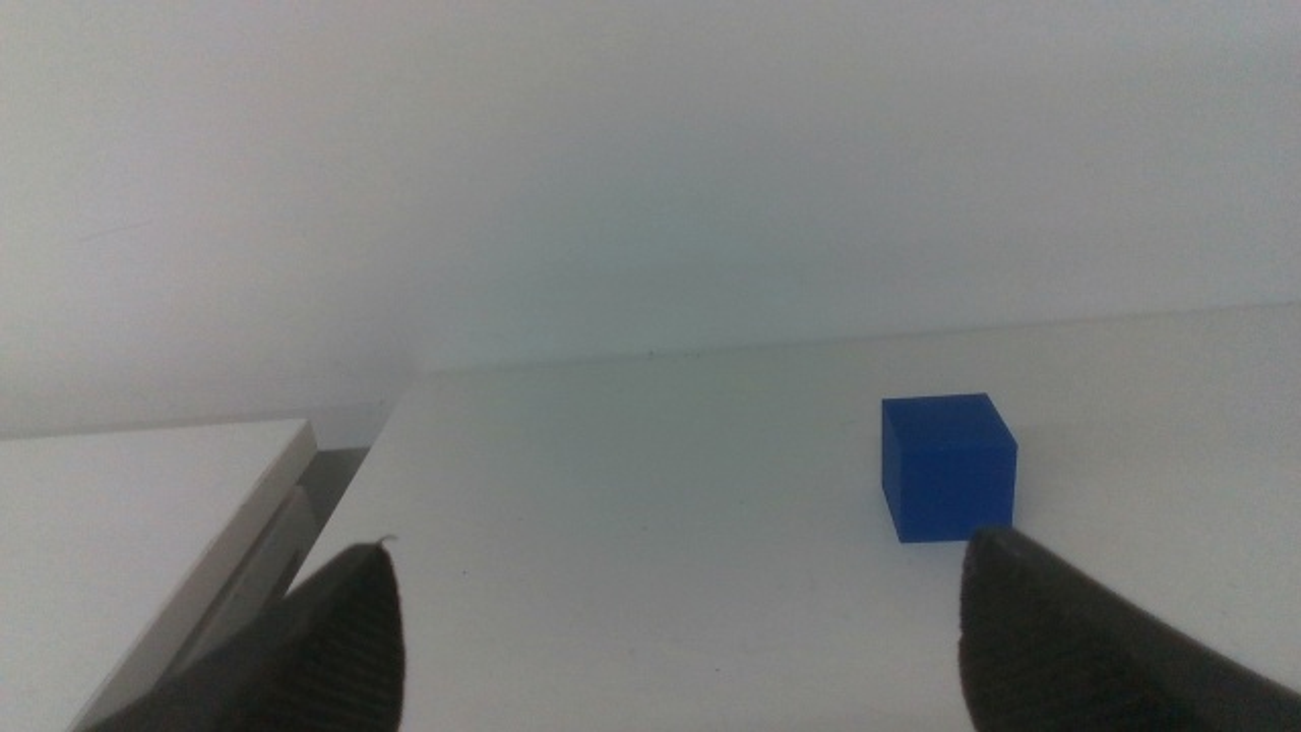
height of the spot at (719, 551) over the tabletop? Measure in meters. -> 0.000 meters.
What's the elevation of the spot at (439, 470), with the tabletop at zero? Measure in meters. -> 0.000 meters.
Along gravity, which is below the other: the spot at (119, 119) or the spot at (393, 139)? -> The spot at (393, 139).
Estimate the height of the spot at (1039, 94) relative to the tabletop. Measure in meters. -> 0.153 meters.
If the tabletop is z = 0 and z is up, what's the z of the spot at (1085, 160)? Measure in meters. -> 0.110 meters.
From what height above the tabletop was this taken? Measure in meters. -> 0.262 meters.
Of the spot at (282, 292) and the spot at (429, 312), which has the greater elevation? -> The spot at (282, 292).
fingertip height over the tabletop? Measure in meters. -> 0.184 meters.
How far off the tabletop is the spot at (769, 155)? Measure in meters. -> 0.133 meters.
